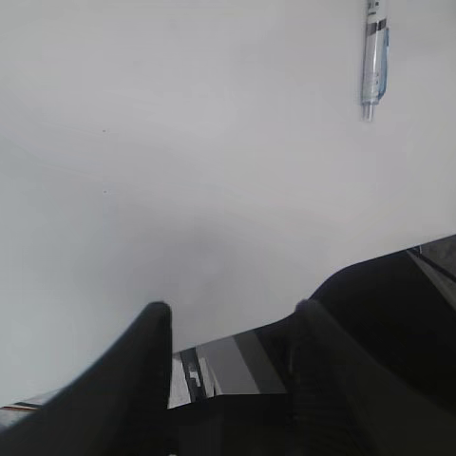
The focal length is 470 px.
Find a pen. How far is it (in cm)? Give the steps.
Location: (374, 66)
Opposite edges: (363, 59), (387, 61)
Apparent size = √((387 − 363)² + (61 − 59)²) = 24 px
Physical size ≈ 1.5 cm
Distance = focal length × physical size ÷ apparent size = 470 × 1.5 ÷ 24 = 29.4 cm
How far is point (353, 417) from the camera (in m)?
0.07
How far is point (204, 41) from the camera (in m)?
0.29
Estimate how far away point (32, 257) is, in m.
0.29
